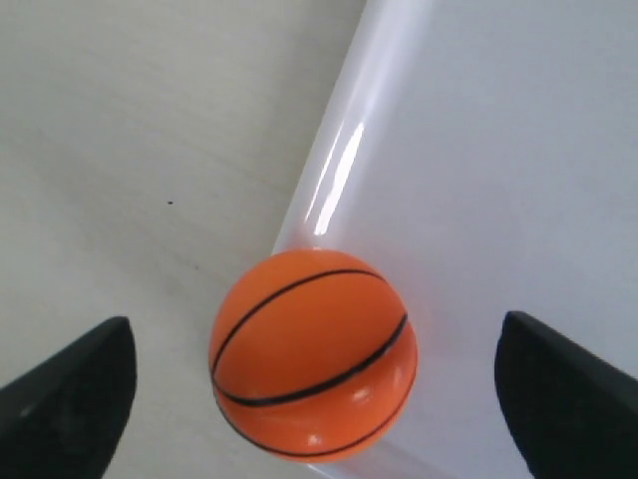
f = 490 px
the orange ball - width - 5.4 cm
the tray vs the orange ball nearer camera - the orange ball
